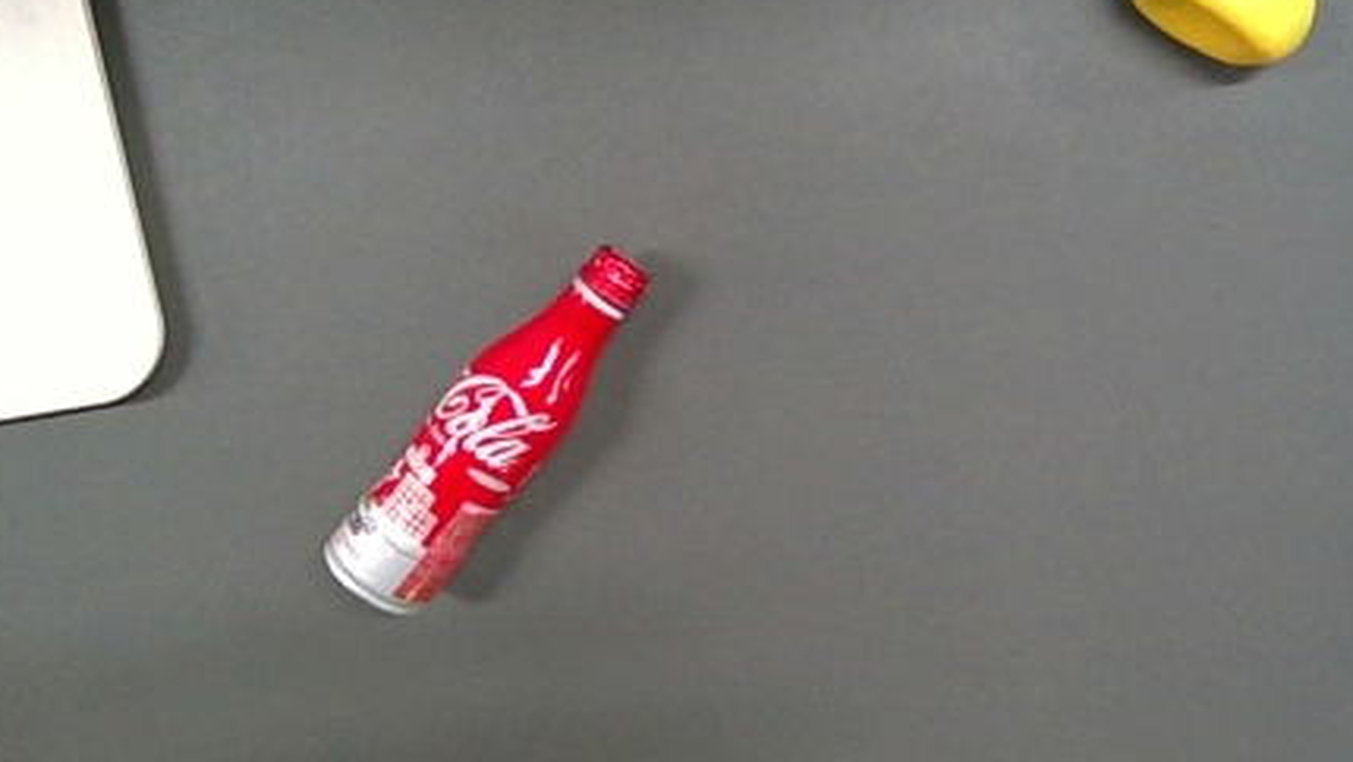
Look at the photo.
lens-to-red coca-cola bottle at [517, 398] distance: 51.4cm
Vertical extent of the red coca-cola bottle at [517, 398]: 5.5cm
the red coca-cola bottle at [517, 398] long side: 18.8cm
